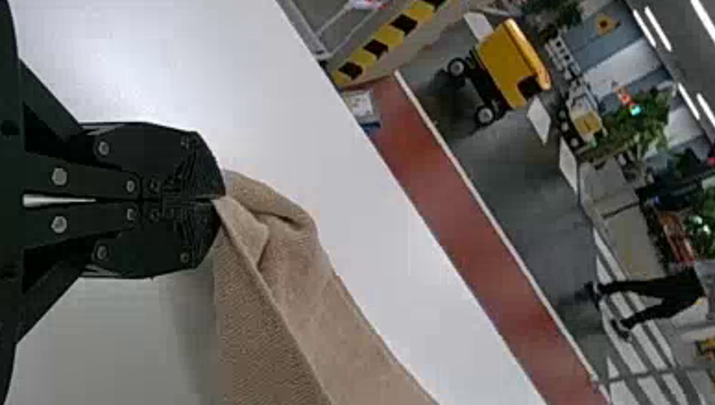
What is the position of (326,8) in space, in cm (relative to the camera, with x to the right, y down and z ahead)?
(-16.5, -102.4, 209.6)

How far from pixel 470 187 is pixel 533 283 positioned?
35.80 inches

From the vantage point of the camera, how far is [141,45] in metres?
0.384

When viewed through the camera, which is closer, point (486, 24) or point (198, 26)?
point (198, 26)

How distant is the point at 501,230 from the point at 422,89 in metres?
1.295

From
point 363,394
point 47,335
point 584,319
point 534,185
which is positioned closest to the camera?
point 47,335

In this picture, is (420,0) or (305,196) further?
(420,0)

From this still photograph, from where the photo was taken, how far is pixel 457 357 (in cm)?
50.7

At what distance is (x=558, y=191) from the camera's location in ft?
17.603

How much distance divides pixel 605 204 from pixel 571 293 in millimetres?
3745

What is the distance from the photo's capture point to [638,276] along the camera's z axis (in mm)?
6688

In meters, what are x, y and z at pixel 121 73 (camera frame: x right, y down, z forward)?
(-0.212, -0.116, 0.356)

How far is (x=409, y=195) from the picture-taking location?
2.291 meters

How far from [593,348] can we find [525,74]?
2500 millimetres

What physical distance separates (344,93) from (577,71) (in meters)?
11.825

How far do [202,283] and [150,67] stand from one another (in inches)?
8.46

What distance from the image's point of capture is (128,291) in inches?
11.50

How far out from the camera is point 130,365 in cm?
27.3

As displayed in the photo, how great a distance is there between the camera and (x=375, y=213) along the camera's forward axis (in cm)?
52.0

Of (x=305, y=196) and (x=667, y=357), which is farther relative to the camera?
(x=667, y=357)

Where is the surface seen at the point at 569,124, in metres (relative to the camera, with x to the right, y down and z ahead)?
(4.288, -1.567, 8.010)

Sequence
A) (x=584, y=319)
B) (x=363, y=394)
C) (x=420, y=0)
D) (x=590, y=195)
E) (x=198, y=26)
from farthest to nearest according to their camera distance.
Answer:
(x=590, y=195) > (x=584, y=319) > (x=420, y=0) > (x=198, y=26) > (x=363, y=394)

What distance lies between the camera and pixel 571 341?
3.160 m
